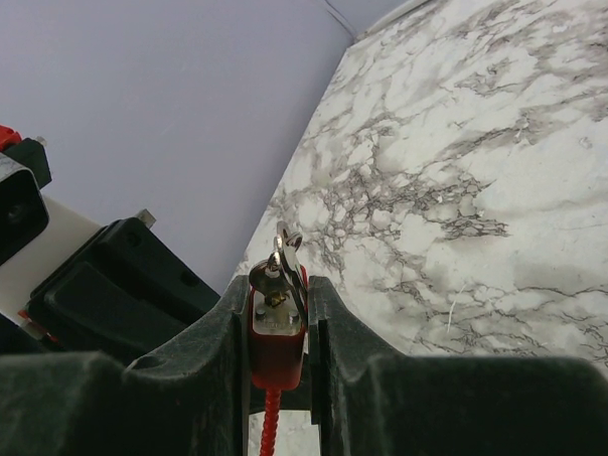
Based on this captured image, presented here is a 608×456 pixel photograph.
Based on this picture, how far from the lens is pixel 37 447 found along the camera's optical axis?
2.9 centimetres

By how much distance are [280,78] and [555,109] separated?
579mm

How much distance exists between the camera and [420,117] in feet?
1.563

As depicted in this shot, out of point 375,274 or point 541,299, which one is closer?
point 541,299

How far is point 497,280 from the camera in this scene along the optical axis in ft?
0.960

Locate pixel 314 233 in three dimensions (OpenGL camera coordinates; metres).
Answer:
(0.015, -0.007, -0.576)

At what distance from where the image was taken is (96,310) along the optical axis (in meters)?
0.165

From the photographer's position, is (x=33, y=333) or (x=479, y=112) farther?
(x=479, y=112)

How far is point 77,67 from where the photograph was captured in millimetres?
659

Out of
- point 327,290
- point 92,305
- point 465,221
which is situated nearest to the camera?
point 327,290

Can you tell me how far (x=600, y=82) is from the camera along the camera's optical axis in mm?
294

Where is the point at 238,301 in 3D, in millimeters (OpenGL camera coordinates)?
(-18, -21, -110)

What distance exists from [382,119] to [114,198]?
0.489 meters

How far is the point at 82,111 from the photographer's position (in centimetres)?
67.1

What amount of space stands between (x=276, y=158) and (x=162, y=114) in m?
0.233

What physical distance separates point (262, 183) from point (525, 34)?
53.7 cm

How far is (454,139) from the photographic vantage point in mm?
404

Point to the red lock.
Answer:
(277, 354)
